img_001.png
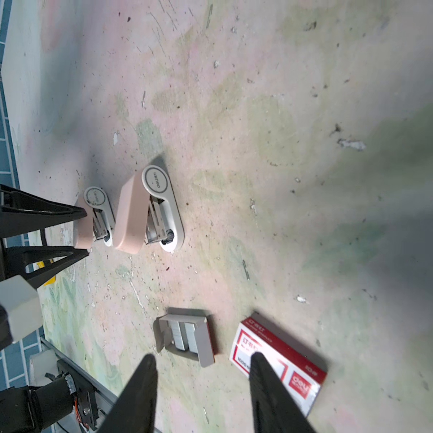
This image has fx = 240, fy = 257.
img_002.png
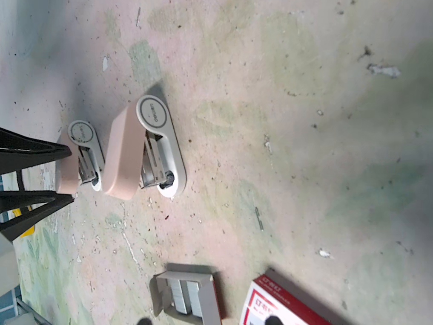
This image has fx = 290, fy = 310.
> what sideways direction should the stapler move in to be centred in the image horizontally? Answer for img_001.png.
Right
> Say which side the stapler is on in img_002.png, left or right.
Left
